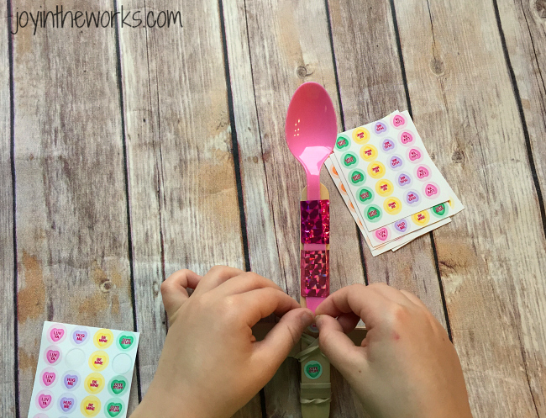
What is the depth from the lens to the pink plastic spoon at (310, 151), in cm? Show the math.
Opposite edges: (310, 82), (310, 310)
Real span across the line of sight ≈ 15.4 cm
Span in pixels = 310 - 82 = 228 px
Focal length ≈ 480 px
Depth = focal length × real span / span in pixels = 480 × 15.4 / 228 = 32.4 cm
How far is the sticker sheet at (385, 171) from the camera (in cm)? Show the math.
Opposite edges: (370, 122), (408, 216)
Real span across the line of sight ≈ 7.0 cm
Span in pixels = √((408 - 370)² + (216 - 122)²) = 101 px
Depth = focal length × real span / span in pixels = 480 × 7.0 / 101 = 33.3 cm
